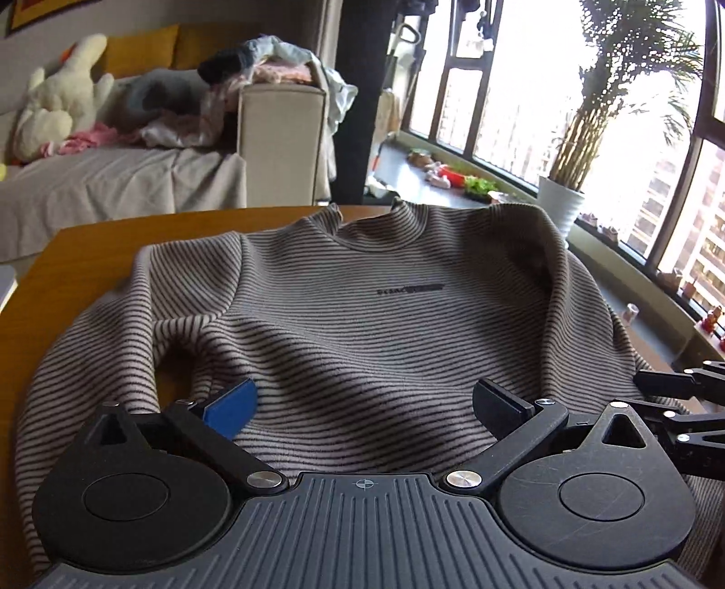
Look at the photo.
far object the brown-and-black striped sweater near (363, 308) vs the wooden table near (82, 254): The wooden table.
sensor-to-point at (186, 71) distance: 102.6 centimeters.
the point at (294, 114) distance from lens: 81.1 centimeters.
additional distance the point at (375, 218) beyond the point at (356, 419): 12.8 centimeters.
